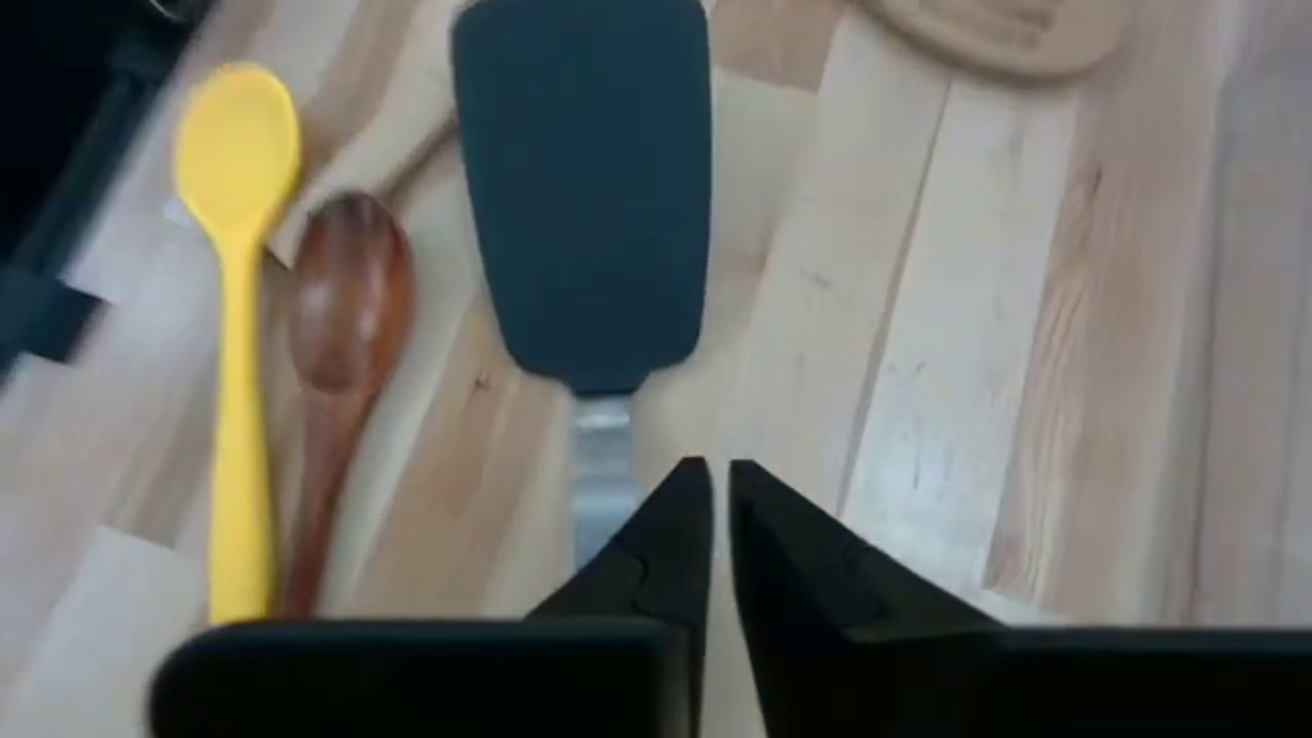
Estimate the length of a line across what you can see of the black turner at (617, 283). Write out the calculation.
True size: about 6.6 cm
Endpoints: (488, 283), (704, 283)
Size in the image = 704 - 488 = 216 px
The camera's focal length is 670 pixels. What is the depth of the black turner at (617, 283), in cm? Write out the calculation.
Depth = focal length * true size / size in the image = 670 * 6.6 / 216 = 20.5 cm
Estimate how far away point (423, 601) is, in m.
0.199
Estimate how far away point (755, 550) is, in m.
0.082
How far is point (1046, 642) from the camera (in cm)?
3.5
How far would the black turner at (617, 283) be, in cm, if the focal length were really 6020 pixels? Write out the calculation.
Depth = focal length * true size / size in the image = 6020 * 6.6 / 216 = 183.9 cm
